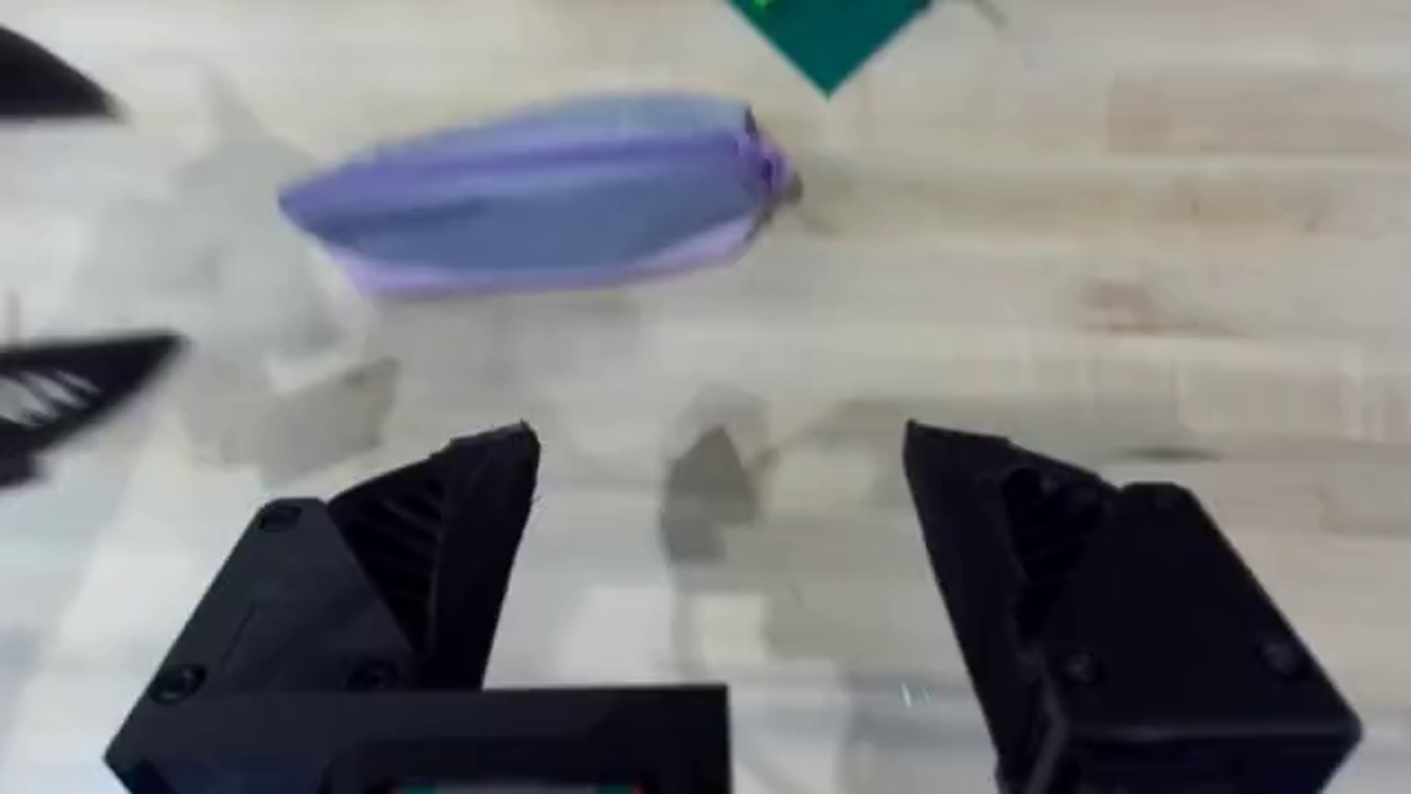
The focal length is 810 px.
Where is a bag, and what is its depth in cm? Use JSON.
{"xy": [609, 188], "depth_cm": 33.3}
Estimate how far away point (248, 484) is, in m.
0.418
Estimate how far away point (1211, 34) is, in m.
0.403
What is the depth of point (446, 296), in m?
0.420
